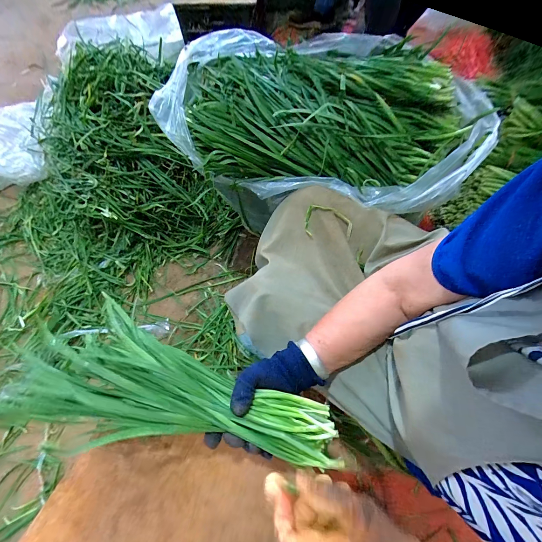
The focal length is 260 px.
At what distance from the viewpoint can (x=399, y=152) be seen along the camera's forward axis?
479 millimetres

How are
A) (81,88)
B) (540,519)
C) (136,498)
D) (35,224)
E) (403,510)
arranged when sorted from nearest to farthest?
(540,519), (136,498), (403,510), (81,88), (35,224)

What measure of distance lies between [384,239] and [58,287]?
1.02 metres

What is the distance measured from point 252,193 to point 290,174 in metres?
0.08

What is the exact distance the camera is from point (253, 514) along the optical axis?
1.185ft

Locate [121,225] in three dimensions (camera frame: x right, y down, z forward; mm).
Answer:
(-478, -146, 841)

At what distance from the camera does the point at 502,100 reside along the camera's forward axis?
72.8 centimetres

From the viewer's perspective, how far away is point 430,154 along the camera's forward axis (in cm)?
48.0

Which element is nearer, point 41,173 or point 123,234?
point 123,234

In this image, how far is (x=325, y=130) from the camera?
47.0 cm

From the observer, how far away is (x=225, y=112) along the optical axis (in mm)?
498

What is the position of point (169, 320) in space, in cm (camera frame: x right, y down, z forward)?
(-32.4, 15.6, 83.3)

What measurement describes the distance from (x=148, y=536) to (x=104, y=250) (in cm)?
80.0

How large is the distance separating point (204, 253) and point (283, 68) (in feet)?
1.90

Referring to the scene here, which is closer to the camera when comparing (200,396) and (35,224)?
(200,396)

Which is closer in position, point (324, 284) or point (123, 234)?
point (324, 284)

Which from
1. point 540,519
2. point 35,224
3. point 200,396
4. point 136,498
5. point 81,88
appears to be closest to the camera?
point 540,519

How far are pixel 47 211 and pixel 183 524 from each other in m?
1.06

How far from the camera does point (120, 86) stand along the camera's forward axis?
765 mm

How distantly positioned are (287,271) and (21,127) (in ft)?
4.01

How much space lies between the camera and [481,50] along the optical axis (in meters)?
1.13

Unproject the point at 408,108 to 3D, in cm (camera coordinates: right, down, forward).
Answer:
(24.6, -28.9, 46.8)

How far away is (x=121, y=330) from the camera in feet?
1.22
